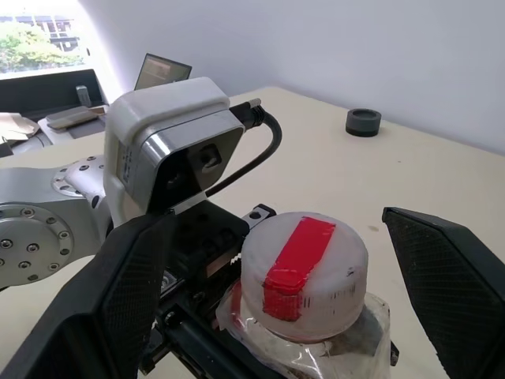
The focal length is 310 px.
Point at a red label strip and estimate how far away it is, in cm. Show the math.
Position in the image: (302, 253)
Edge pixels: (274, 317), (314, 219)
Apparent size = sqrt((314 - 274)^2 + (317 - 219)^2) = 106 px
Physical size: about 3.4 cm
Distance from the camera = focal length * physical size / apparent size = 310 * 3.4 / 106 = 9.9 cm
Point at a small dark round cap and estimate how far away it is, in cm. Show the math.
Position in the image: (364, 121)
Edge pixels: (347, 120), (379, 125)
Apparent size = sqrt((379 - 347)^2 + (125 - 120)^2) = 32 px
Physical size: about 5.9 cm
Distance from the camera = focal length * physical size / apparent size = 310 * 5.9 / 32 = 57.2 cm
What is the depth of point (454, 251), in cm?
7.0
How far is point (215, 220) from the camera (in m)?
0.146
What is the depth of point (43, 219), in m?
0.179
